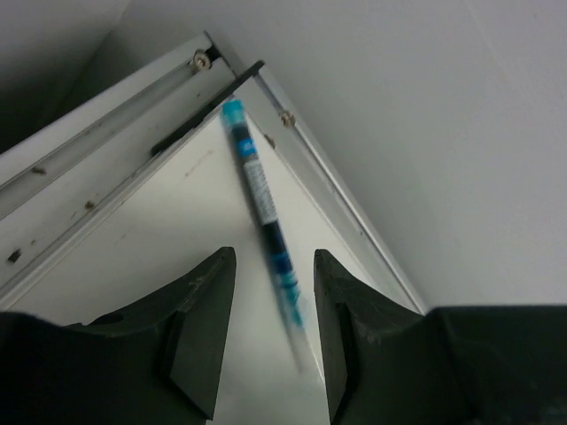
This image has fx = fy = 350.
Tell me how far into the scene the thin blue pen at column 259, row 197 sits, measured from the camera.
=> From where the picture was taken, the thin blue pen at column 259, row 197 is about 0.167 m away.
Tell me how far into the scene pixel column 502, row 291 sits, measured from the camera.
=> From where the picture was taken, pixel column 502, row 291 is about 0.299 m away.
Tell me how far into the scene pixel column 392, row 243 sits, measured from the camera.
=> From where the picture was taken, pixel column 392, row 243 is about 0.313 m away.
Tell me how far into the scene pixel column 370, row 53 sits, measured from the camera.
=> From where the picture was taken, pixel column 370, row 53 is about 0.213 m away.
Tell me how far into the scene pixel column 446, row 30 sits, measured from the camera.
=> From where the picture was taken, pixel column 446, row 30 is about 0.188 m away.
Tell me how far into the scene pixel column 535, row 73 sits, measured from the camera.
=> From where the picture was taken, pixel column 535, row 73 is about 0.183 m away.
